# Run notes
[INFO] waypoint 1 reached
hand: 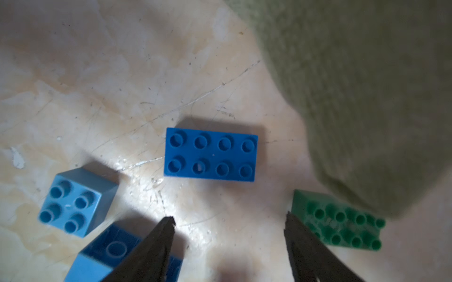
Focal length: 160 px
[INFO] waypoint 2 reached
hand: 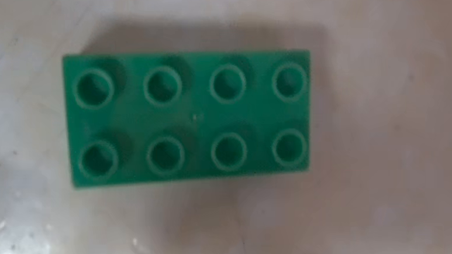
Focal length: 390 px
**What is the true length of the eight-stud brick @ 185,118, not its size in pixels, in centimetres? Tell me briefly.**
In the real world, the longest dimension of the eight-stud brick @ 185,118 is about 6.3 cm.

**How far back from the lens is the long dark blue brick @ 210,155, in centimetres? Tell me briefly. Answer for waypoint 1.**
The long dark blue brick @ 210,155 has a depth from the camera of 11.2 cm.

